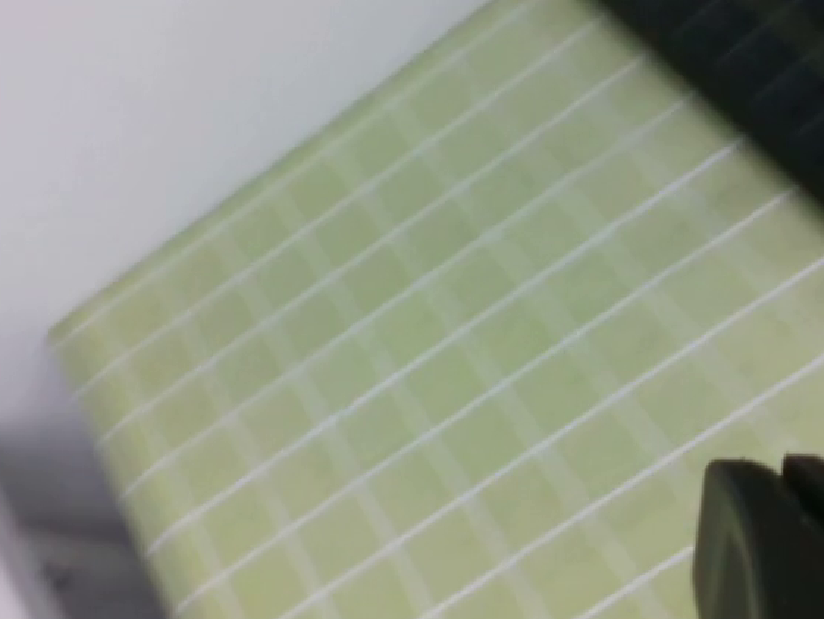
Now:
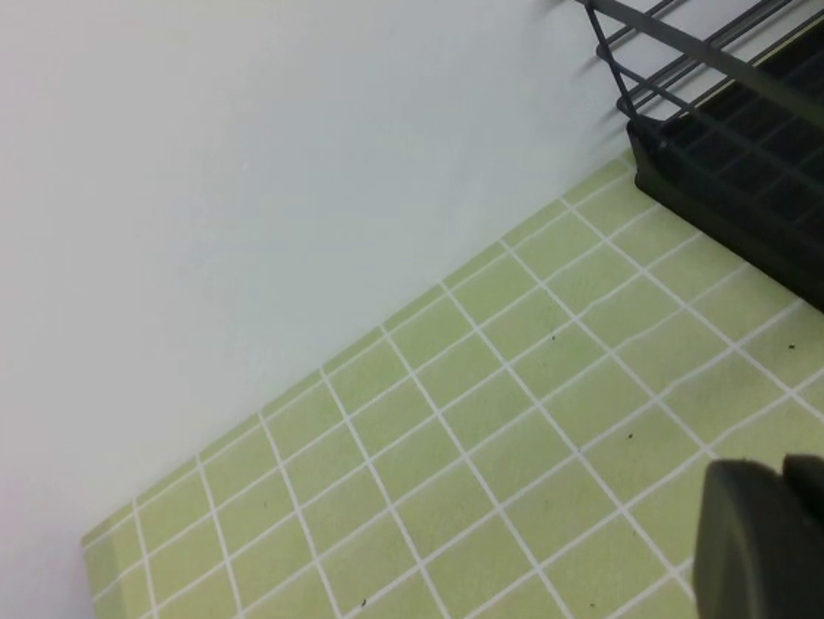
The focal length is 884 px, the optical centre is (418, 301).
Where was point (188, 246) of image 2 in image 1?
[131, 79]
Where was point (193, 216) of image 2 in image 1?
[134, 51]
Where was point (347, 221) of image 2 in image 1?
[293, 38]
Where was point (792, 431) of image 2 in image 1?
[717, 277]
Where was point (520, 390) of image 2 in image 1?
[468, 219]
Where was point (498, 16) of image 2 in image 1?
out of view
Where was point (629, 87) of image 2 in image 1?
out of view
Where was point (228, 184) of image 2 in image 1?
[170, 15]
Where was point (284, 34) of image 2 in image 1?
out of view
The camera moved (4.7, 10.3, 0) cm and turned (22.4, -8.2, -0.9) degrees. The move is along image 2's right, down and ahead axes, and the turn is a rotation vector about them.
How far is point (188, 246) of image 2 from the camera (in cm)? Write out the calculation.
Match in image 1: (131, 79)
Lens distortion: small
Corrected for the turn = (131, 79) rotated by (-22.4, 8.2, 0.9) degrees = (272, 429)
Shift in y = 429 - 246 = 183 px
Pixels from centre = 429 - 301 = 128 px
Depth = (focal length × move down - pixels from centre × move ahead) / shift = (884 × 10.3 - 128 × 0) / 183 = (9105.2 - 0) / 183 = 9105.2 / 183 = 49.8 cm
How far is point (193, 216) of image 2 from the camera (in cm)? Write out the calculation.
Match in image 1: (134, 51)
Lens distortion: small
Corrected for the turn = (134, 51) rotated by (-22.4, 8.2, 0.9) degrees = (277, 403)
Shift in y = 403 - 216 = 187 px
Pixels from centre = 403 - 301 = 102 px
Depth = (focal length × move down - pixels from centre × move ahead) / shift = (884 × 10.3 - 102 × 0) / 187 = (9105.2 - 0) / 187 = 9105.2 / 187 = 48.7 cm
